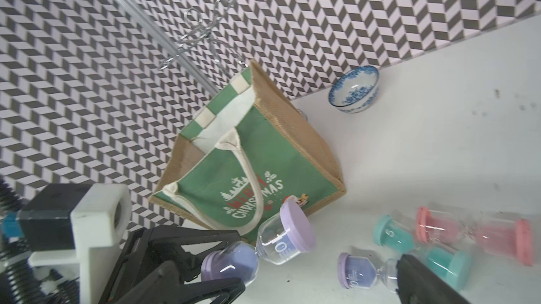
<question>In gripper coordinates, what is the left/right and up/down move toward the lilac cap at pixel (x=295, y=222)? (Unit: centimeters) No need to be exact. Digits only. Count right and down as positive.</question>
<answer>2, 5</answer>
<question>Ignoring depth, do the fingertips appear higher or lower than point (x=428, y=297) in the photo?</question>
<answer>higher</answer>
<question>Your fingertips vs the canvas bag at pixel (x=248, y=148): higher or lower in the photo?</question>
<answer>lower</answer>
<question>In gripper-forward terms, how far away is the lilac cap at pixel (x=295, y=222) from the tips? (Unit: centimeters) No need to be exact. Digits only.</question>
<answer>8</answer>
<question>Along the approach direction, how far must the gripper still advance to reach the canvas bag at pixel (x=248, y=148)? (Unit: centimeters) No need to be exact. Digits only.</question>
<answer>23</answer>
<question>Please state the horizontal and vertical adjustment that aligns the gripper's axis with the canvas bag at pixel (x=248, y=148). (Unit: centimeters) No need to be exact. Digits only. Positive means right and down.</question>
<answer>-4, 6</answer>
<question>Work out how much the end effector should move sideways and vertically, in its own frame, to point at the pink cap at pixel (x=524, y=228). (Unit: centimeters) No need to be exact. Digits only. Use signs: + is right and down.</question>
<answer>25, 8</answer>
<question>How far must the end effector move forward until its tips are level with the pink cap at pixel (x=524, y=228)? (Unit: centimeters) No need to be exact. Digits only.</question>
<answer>10</answer>
